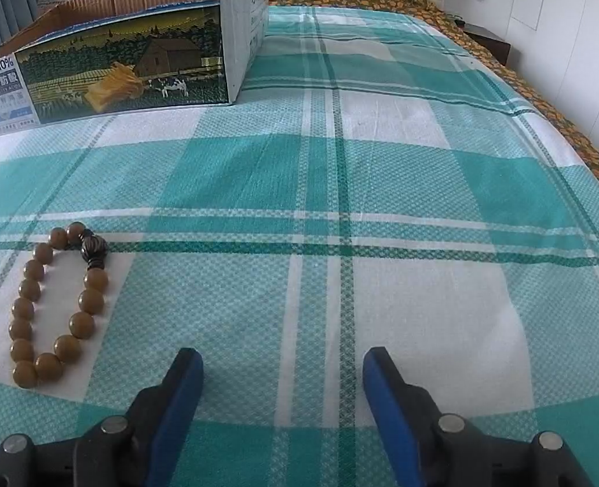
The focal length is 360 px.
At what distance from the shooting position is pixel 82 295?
0.130m

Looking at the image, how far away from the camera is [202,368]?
0.114 m

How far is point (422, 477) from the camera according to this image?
0.197 feet

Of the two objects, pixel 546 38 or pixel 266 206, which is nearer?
pixel 266 206

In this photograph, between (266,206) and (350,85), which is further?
(350,85)

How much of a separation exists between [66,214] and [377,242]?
0.561 ft

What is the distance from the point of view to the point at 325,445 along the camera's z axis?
0.338ft

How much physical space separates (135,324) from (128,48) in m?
0.202

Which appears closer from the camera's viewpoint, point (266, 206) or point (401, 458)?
point (401, 458)

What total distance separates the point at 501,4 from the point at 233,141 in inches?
112.34

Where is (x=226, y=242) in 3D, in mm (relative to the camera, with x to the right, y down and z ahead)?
(-34, -1, 162)

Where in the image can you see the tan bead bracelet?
[59, 303]

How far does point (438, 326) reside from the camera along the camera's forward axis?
0.442 feet

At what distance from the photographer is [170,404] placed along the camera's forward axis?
8.0cm

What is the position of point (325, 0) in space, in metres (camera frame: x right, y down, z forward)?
(0.162, -1.336, 1.631)

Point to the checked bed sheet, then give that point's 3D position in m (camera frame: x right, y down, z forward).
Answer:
(404, 184), at (0.059, -0.033, 0.194)

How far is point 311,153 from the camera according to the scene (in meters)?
0.211

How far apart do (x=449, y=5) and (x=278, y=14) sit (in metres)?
2.244

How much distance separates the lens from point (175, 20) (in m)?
0.198
